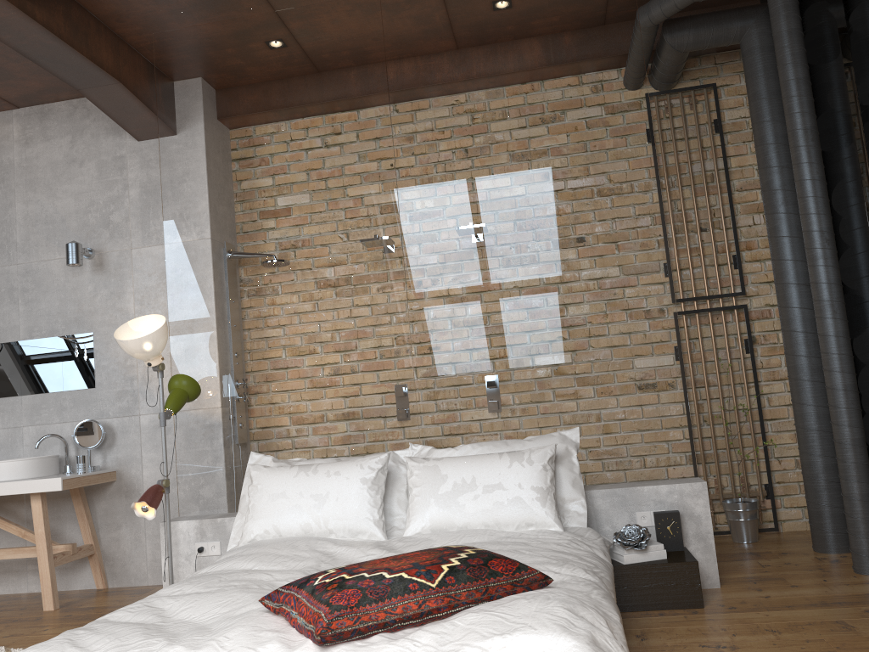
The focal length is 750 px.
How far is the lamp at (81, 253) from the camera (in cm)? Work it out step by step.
Edges: (65, 253), (94, 253)
Physical span ≈ 19.2 cm
Span in the image = 94 − 65 = 29 px
Distance = focal length × physical span ÷ span in the image = 750 × 19.2 ÷ 29 = 496.6 cm
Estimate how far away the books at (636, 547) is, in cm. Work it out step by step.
Edges: (609, 546), (663, 545)
Physical span ≈ 24.8 cm
Span in the image = √((663 − 609)² + (546 − 545)²) = 54 px
Distance = focal length × physical span ÷ span in the image = 750 × 24.8 ÷ 54 = 344.4 cm
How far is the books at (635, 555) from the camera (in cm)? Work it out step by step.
Edges: (609, 553), (667, 558)
Physical span ≈ 26.3 cm
Span in the image = √((667 − 609)² + (558 − 553)²) = 58 px
Distance = focal length × physical span ÷ span in the image = 750 × 26.3 ÷ 58 = 340.1 cm
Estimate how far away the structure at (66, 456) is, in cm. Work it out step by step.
Edges: (35, 442), (71, 472)
Physical span ≈ 30.5 cm
Span in the image = √((71 − 35)² + (472 − 442)²) = 47 px
Distance = focal length × physical span ÷ span in the image = 750 × 30.5 ÷ 47 = 486.7 cm
